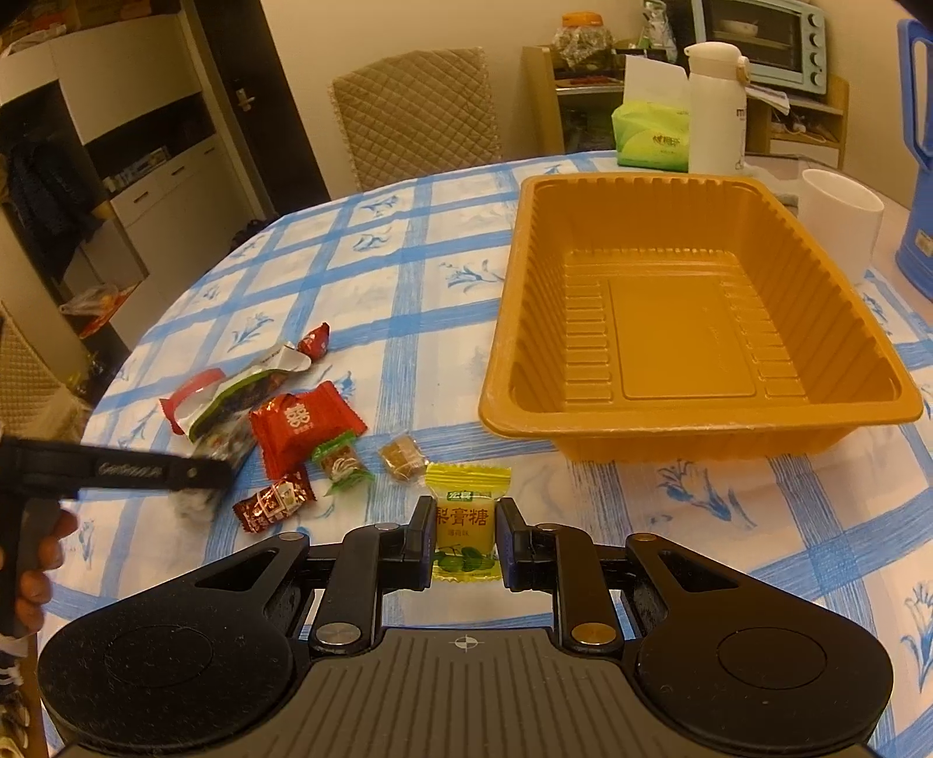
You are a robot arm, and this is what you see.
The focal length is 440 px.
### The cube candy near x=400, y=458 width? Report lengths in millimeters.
21 mm

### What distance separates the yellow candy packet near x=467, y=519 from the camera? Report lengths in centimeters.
13.6 cm

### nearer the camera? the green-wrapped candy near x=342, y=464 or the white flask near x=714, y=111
the green-wrapped candy

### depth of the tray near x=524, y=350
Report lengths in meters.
0.206 m

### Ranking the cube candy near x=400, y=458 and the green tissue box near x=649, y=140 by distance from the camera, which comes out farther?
the green tissue box

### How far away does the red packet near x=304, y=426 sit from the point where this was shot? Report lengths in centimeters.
25.0 cm

